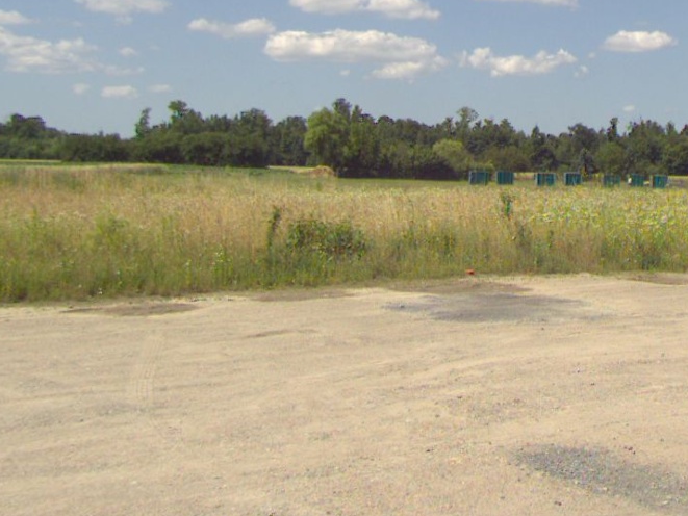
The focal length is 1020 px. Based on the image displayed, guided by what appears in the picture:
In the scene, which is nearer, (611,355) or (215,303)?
(611,355)

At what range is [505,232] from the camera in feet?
59.9

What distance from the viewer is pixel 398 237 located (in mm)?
17851

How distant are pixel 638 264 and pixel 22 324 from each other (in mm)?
11239

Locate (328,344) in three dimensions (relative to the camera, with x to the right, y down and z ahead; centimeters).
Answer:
(-13, 81, 1023)

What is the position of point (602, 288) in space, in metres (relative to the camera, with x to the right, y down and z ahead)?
(3.80, 0.45, 14.83)

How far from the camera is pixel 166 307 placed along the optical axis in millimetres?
13202

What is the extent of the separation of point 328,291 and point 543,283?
3.54 m

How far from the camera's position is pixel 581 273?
54.8ft

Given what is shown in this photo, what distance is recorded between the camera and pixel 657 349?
9528 millimetres

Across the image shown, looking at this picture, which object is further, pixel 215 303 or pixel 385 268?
pixel 385 268

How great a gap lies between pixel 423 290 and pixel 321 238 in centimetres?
294

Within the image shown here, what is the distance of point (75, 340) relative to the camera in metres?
10.1

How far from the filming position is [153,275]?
48.6ft

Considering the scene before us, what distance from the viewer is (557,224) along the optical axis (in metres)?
18.7

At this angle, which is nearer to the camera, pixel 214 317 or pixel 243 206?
pixel 214 317

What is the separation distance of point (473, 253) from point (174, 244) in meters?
5.01

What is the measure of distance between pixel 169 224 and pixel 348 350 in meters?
6.78

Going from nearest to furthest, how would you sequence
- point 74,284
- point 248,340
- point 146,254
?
point 248,340 < point 74,284 < point 146,254

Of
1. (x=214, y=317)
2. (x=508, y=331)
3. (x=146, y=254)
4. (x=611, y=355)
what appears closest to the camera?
(x=611, y=355)

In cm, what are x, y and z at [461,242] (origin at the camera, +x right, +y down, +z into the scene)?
(209, -25, 1795)

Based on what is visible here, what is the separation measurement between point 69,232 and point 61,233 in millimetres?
671

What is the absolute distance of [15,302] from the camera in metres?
13.3
